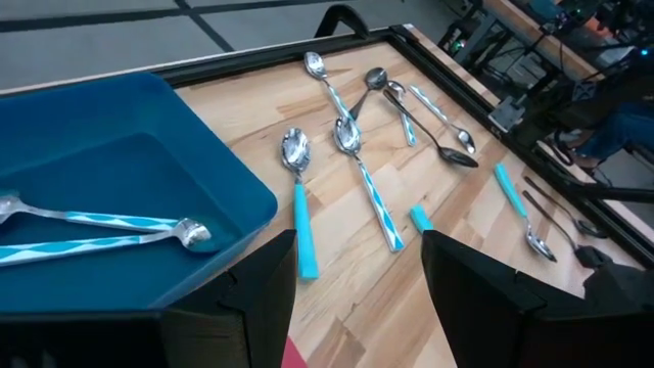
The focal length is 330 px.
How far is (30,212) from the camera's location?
25.1 cm

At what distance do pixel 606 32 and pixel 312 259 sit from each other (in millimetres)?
2408

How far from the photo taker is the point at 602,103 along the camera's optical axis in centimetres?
54.9

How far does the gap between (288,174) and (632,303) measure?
370mm

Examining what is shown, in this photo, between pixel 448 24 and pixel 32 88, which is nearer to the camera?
pixel 32 88

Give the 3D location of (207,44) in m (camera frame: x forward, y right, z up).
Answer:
(1.845, -0.687, 0.800)

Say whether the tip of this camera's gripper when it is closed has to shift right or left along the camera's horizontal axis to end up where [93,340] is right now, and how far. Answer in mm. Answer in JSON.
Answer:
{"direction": "left", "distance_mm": 35}

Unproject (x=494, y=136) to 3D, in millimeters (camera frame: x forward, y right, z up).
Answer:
(682, 339, 105)

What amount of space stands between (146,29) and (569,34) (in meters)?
2.240

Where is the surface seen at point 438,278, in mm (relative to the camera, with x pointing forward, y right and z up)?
(92, 30, -25)

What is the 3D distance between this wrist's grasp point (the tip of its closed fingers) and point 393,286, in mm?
272

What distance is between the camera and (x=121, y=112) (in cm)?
31.0

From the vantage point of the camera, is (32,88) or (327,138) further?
(327,138)

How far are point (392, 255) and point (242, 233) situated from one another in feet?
0.570

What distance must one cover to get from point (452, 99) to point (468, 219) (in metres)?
0.324

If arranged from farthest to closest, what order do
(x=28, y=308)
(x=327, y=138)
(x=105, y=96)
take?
(x=327, y=138) → (x=105, y=96) → (x=28, y=308)

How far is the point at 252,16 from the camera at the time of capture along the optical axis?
7.294 ft

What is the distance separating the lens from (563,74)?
165.0cm

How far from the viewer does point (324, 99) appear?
51.1 centimetres

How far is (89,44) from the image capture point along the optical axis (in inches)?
58.54

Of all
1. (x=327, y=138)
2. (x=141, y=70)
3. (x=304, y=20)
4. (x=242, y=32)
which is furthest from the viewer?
(x=304, y=20)

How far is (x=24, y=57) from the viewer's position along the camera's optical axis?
130.8 cm

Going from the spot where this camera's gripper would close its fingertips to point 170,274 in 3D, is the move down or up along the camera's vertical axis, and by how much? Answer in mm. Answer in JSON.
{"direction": "down", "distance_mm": 54}

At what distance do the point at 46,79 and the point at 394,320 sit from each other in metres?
1.626

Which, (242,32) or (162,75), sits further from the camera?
(242,32)

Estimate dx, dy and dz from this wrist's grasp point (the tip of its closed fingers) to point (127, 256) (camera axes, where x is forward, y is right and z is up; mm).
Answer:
(160, -177, -38)

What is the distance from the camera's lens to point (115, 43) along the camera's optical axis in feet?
5.118
